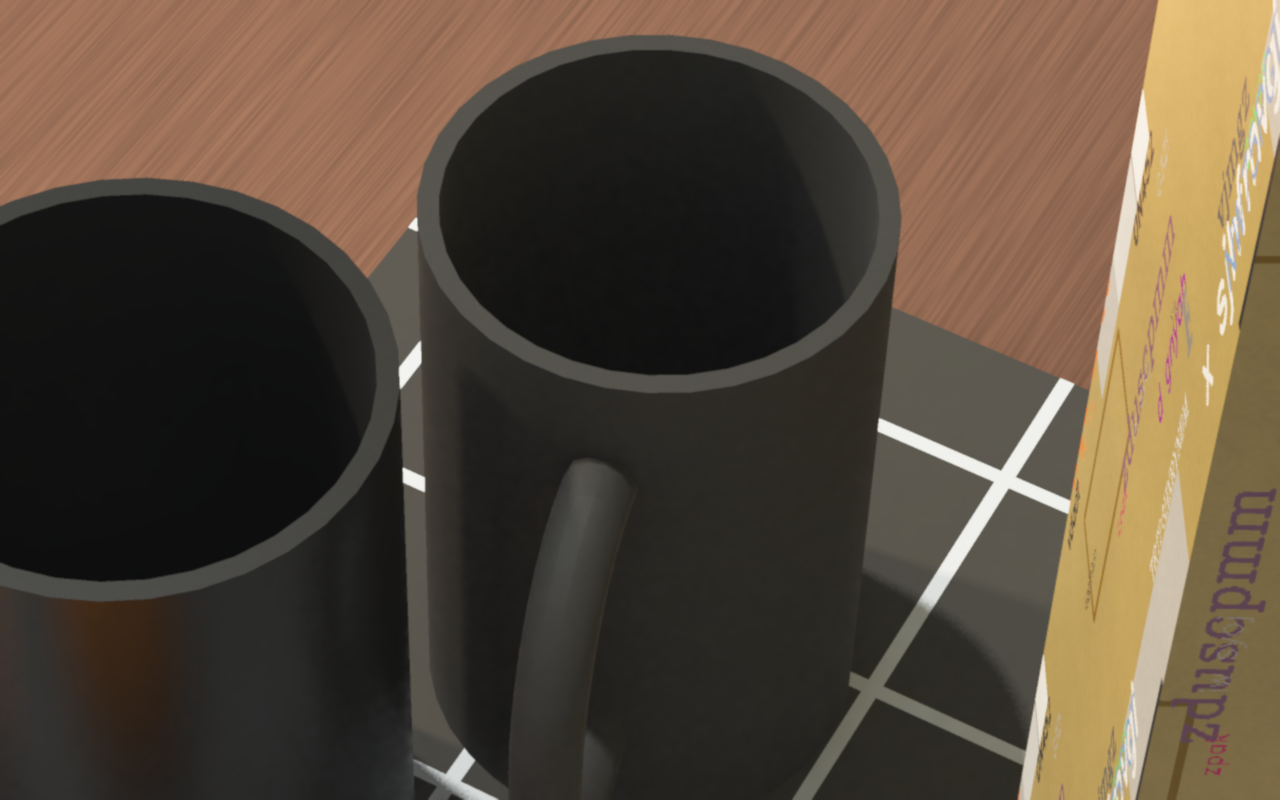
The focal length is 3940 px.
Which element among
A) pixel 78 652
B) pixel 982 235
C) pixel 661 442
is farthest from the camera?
pixel 982 235

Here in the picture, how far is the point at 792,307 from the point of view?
584mm

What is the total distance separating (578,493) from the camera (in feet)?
1.71

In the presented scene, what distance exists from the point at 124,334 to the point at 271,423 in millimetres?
25

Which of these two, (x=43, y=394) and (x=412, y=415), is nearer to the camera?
(x=43, y=394)

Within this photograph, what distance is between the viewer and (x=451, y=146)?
54.2 centimetres

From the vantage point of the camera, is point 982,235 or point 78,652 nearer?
point 78,652

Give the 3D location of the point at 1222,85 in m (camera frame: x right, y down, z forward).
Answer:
(0.052, -0.028, 0.352)

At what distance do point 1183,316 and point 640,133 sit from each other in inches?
8.05

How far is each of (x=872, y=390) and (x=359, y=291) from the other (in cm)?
7.6

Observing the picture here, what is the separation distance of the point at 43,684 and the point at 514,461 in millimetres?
75

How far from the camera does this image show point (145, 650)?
49.1cm

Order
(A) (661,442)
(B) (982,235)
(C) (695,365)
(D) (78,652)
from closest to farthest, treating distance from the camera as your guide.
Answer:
(D) (78,652)
(A) (661,442)
(C) (695,365)
(B) (982,235)

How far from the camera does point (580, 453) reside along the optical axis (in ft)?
1.73

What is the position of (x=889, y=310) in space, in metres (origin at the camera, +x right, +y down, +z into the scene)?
(0.034, -0.012, 0.540)

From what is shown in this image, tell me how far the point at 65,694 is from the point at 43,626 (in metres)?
0.01

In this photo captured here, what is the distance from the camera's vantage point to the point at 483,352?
524 millimetres

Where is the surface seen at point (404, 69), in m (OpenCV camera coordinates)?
(-0.042, -0.058, 0.694)

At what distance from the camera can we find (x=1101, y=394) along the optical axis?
1.403 ft

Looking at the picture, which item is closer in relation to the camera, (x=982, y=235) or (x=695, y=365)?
(x=695, y=365)

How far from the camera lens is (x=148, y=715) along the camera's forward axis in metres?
0.50

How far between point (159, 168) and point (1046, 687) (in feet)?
0.84

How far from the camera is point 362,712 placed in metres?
0.53
